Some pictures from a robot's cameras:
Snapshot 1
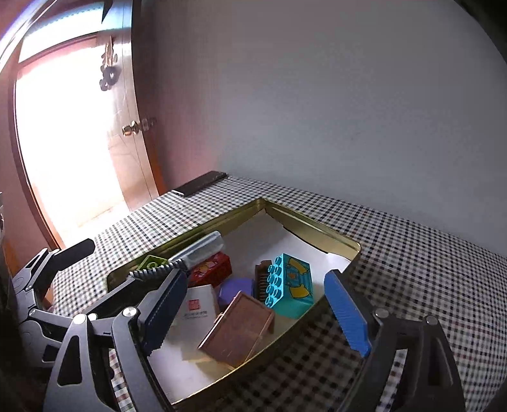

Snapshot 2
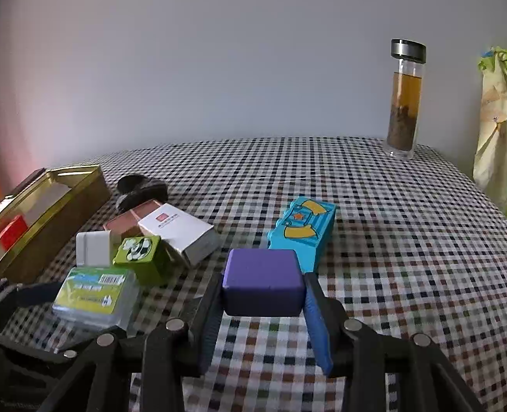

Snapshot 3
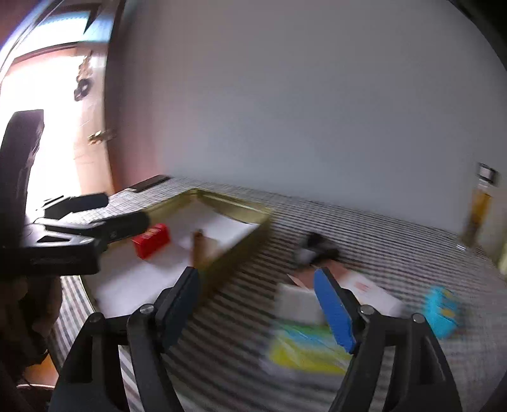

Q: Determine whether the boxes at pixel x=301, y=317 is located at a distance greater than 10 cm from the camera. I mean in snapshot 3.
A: Yes.
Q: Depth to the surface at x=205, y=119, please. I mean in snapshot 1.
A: Roughly 58.7 cm.
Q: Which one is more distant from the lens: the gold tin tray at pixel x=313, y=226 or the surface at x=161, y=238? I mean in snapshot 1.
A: The surface at x=161, y=238.
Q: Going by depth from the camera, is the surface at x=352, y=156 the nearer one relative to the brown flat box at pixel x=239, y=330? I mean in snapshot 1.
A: No.
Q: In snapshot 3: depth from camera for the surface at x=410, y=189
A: Roughly 36.0 cm.
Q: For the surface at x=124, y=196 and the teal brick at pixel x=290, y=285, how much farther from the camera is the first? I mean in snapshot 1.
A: Roughly 100.0 cm.
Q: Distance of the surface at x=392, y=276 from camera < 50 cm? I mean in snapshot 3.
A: Yes.
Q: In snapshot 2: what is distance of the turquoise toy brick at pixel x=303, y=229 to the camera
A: Roughly 18.0 cm.
